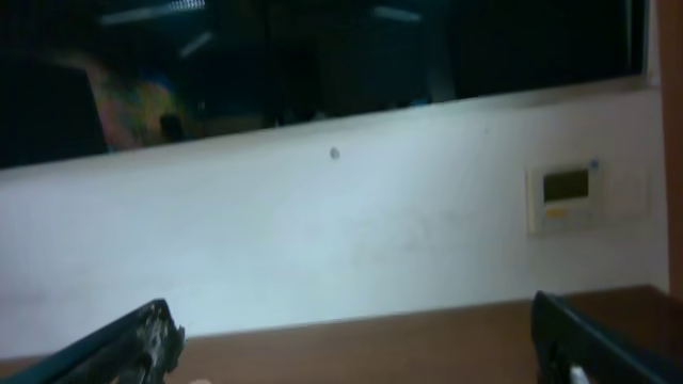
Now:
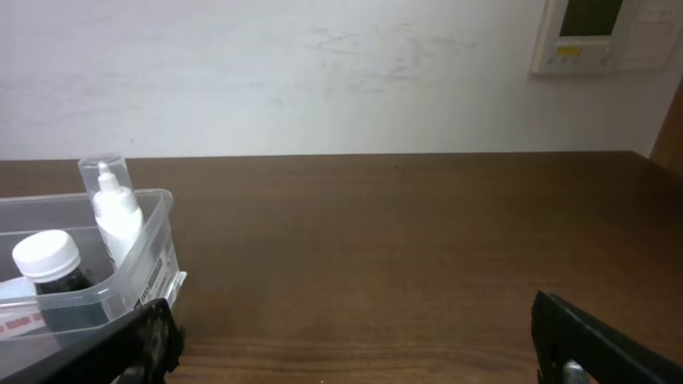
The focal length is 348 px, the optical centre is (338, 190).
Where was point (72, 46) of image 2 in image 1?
[142, 249]
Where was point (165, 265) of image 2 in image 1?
out of view
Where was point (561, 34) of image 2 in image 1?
[546, 201]
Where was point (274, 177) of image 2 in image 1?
[311, 351]
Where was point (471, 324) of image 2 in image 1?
out of view
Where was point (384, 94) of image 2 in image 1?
[401, 261]
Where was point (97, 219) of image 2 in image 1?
out of view
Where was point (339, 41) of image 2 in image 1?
[357, 224]
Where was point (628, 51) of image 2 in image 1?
[608, 206]
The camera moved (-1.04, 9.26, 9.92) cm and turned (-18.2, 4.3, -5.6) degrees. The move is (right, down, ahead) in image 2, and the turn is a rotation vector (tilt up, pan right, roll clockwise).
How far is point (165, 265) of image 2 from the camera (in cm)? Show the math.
In image 1: out of view, so can't triangulate
Depth by eye ≈ 30.1 cm
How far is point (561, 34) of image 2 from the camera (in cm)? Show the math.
In image 1: (546, 201)
Lens distortion: small
With the camera's turn undone = (546, 201) rotated by (18.2, -4.3, 5.6) degrees = (521, 109)
Disparity in y = 109 − 34 = 75 px
Pixels from centre = 109 − 190 = -81 px
Depth = (focal length × move down − pixels from centre × move ahead) / disparity = (348 × 9.26 − (-81) × 9.92) / 75 = (3222.48 − (-803.52)) / 75 = 4026 / 75 = 53.7 cm
